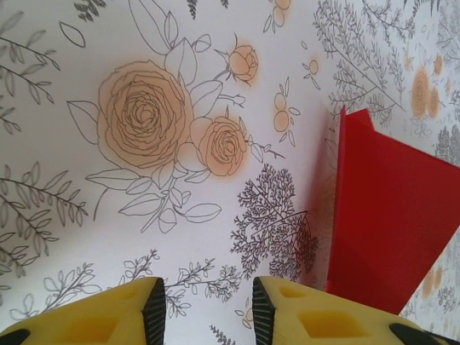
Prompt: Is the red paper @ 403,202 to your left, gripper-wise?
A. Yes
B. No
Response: B. No

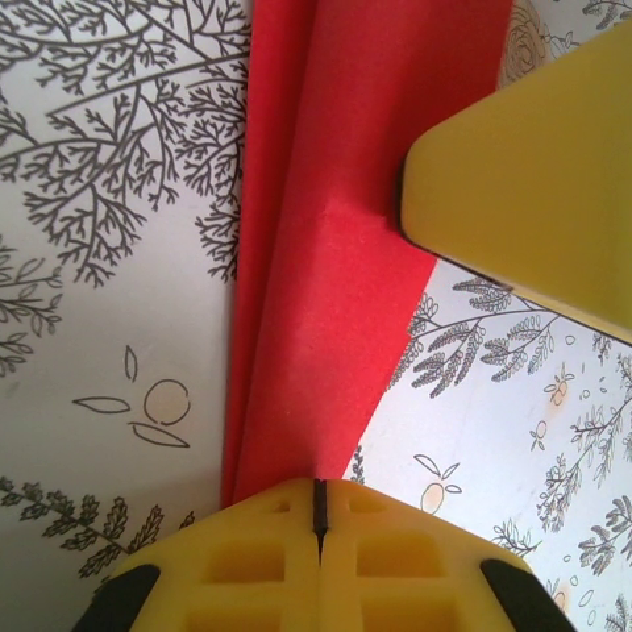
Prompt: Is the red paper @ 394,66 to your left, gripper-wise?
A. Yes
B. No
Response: B. No

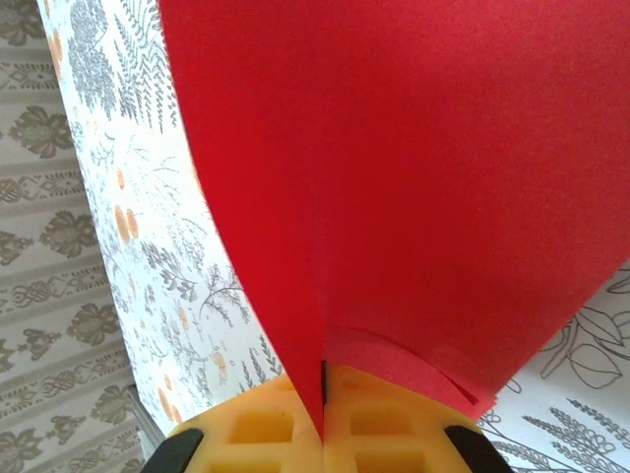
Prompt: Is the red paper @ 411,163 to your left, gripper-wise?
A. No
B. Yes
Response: A. No

